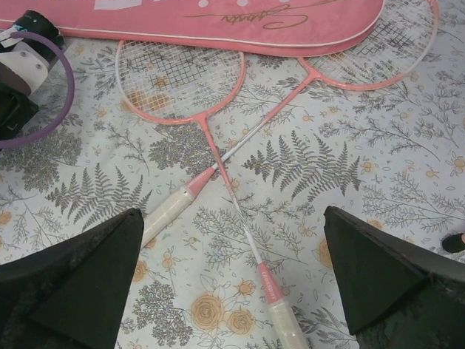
Measure the sideways offset of the pale handle seen at <289, 331> from the jaws. (in centimeters) A rough figure will do. To line the gripper up with the pale handle seen at <289, 331>, it needs to move 6 cm right.
How far does the arm still need to advance before the fingertips are even with the pale handle seen at <289, 331>, in centimeters? A rough figure will do. Projected onto the approach axis, the distance from the fingertips to the pale handle seen at <289, 331> comes to 1 cm.
